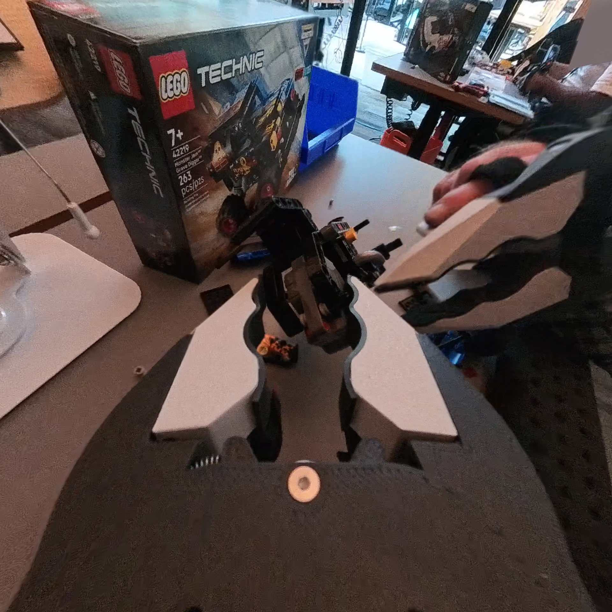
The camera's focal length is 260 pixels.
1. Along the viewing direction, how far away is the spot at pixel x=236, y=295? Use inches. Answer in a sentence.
Relative to the camera, the spot at pixel x=236, y=295 sits at a depth of 4.5 inches.
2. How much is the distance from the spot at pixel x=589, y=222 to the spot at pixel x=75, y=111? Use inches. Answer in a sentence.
The straight-line distance between the spot at pixel x=589, y=222 and the spot at pixel x=75, y=111 is 12.3 inches.
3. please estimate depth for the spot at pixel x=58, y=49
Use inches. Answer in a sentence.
The picture puts the spot at pixel x=58, y=49 at a depth of 5.7 inches.
